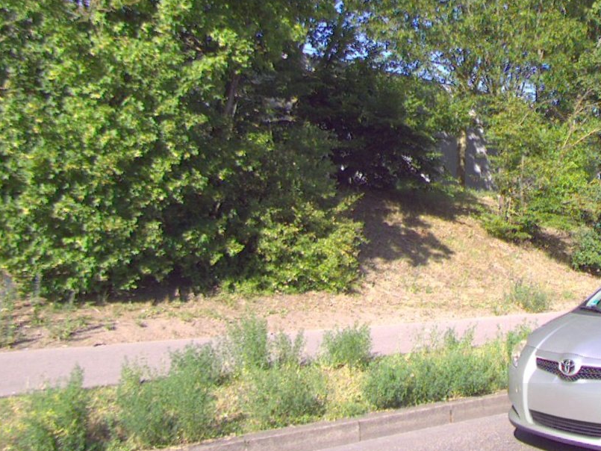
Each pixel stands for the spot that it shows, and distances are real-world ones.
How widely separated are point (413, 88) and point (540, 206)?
3881 millimetres

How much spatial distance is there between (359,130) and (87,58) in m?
8.16

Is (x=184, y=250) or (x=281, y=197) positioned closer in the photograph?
(x=184, y=250)

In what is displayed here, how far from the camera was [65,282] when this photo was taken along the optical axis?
9.95 m

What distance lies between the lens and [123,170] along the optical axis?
9.75 metres

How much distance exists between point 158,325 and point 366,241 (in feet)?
19.4

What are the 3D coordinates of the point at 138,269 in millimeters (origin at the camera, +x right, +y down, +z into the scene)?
(-2141, 587, 10490)

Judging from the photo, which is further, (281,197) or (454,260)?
(454,260)

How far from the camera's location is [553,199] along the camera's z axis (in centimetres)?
1633

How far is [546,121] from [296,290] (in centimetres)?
1332

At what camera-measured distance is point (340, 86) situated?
17244 millimetres

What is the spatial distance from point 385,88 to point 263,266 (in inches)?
206

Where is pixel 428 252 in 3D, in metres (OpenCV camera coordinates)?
(2.62, 0.52, 14.97)

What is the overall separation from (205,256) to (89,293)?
1.63 meters

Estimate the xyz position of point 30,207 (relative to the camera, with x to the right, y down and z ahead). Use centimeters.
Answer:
(-312, -19, 934)

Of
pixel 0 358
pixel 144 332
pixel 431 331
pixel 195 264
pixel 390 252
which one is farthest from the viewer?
pixel 390 252

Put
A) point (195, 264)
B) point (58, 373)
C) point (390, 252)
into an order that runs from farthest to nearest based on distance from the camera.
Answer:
1. point (390, 252)
2. point (195, 264)
3. point (58, 373)

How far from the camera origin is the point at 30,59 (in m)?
10.3

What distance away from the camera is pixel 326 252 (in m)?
12.2

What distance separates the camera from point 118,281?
1027 cm

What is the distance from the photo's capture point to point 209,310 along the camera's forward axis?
34.0 ft

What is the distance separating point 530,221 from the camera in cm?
1687

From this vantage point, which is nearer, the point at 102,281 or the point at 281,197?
the point at 102,281
